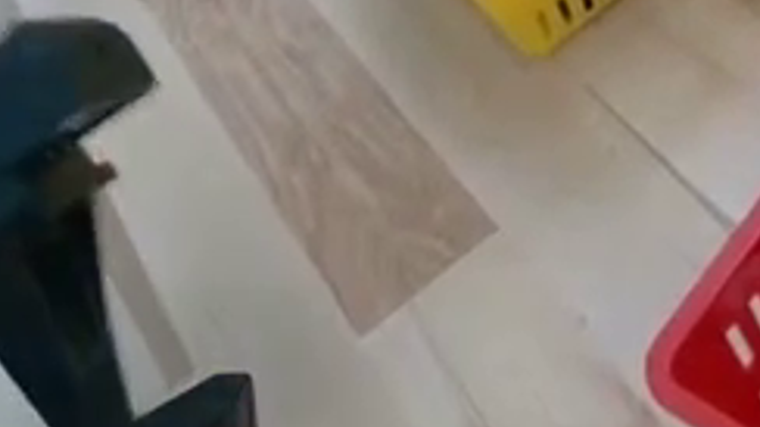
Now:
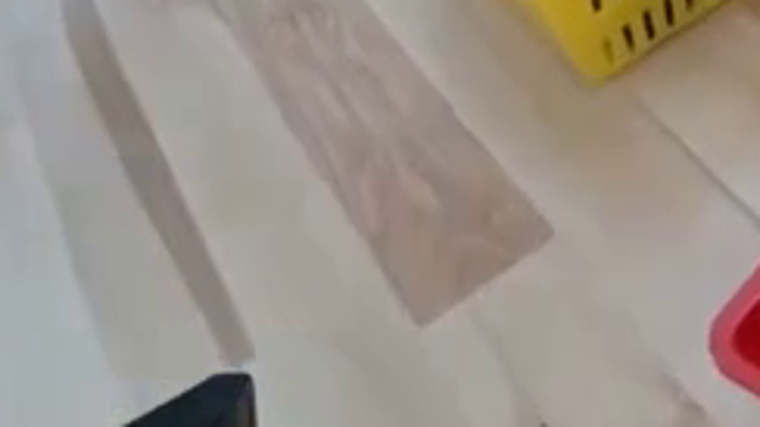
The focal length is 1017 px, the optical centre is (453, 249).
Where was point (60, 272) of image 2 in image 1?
out of view
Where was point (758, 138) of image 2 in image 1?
[706, 113]
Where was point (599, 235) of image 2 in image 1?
[543, 226]
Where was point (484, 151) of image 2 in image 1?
[421, 138]
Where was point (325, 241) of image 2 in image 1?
[260, 244]
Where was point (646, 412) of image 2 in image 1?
[598, 419]
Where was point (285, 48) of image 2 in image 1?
[210, 32]
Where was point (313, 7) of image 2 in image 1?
out of view
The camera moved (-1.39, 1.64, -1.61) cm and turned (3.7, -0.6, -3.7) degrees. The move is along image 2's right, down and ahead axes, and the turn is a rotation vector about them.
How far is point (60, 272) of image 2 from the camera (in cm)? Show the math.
Same point in image 1: out of view, so can't triangulate
Depth ~ 34.4 cm
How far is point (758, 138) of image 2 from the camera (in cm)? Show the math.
Same point in image 1: (706, 113)
Lens distortion: small
Corrected for the turn = (706, 113) rotated by (-3.7, 0.6, 3.7) degrees = (722, 196)
Shift in y = 196 - 138 = 58 px
Pixels from centre = 196 - 249 = -53 px
Depth = (focal length * move down - pixels from centre * move ahead) / shift = (1017 * 1.64 - (-53) * (-1.61)) / 58 = (1667.88 - 85.33) / 58 = 1582.55 / 58 = 27.3 cm
